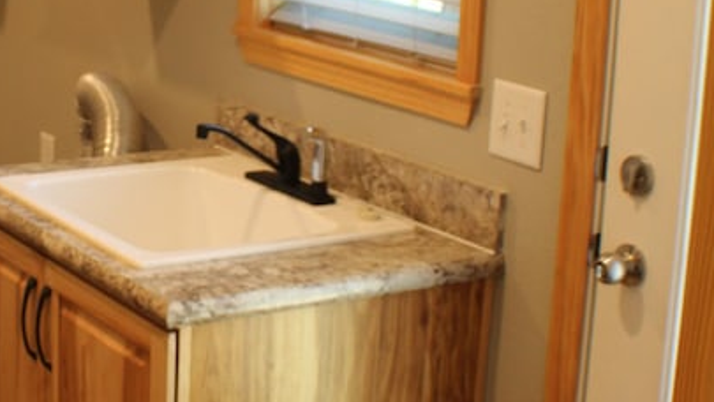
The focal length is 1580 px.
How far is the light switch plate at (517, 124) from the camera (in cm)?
261.5
